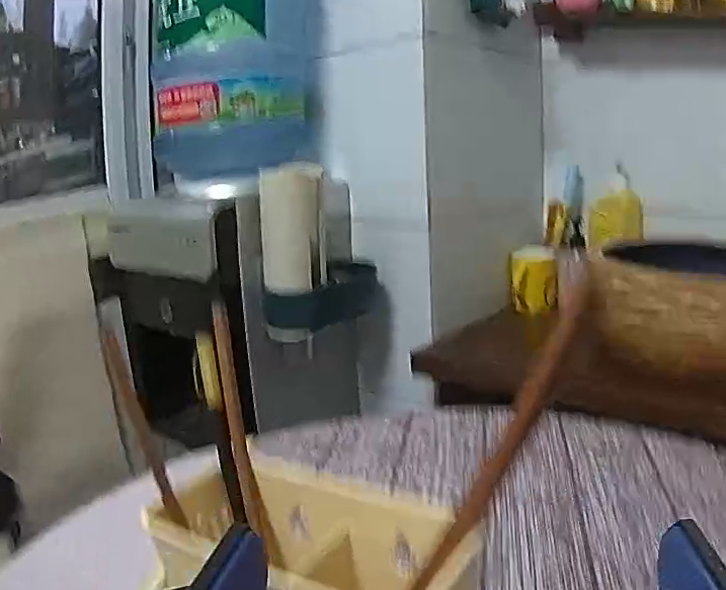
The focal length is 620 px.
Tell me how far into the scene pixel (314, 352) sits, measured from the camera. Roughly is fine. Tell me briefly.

Approximately 1016 millimetres.

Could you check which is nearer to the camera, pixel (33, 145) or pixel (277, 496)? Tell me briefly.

It looks like pixel (277, 496) is nearer.

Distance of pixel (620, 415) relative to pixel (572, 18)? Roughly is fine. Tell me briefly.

Just about 747 millimetres.

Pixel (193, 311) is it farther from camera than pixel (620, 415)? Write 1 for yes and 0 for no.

1

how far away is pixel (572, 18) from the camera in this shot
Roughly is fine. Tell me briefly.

Roughly 1038 millimetres from the viewpoint.

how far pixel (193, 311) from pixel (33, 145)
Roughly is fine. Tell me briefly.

Approximately 476 millimetres.

